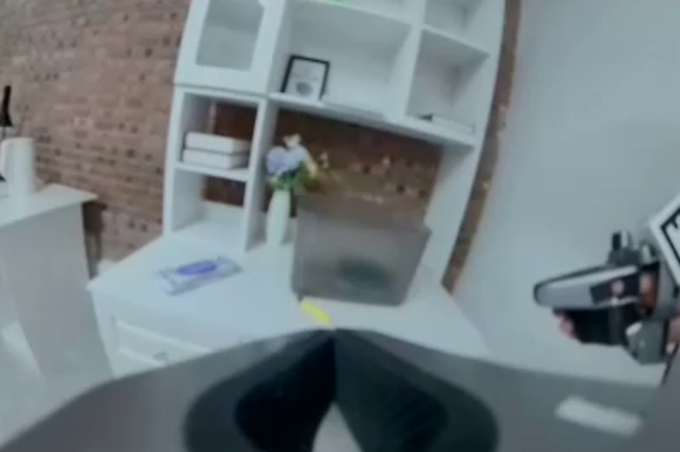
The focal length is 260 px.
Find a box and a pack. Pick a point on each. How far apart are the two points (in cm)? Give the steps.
Box: at (363, 254), depth: about 62.7 cm
Pack: at (196, 273), depth: about 61.3 cm
Gap across the image: about 43.4 cm
Depth gap = 62.7 - 61.3 = 1.4 cm
Total distance = sqrt(gap across the image^2 + depth gap^2) = sqrt(43.4^2 + 1.4^2) = 43.4 cm
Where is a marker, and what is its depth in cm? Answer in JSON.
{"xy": [312, 312], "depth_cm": 59.8}
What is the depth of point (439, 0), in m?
0.875
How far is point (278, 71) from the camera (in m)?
0.790
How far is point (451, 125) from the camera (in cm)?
76.3
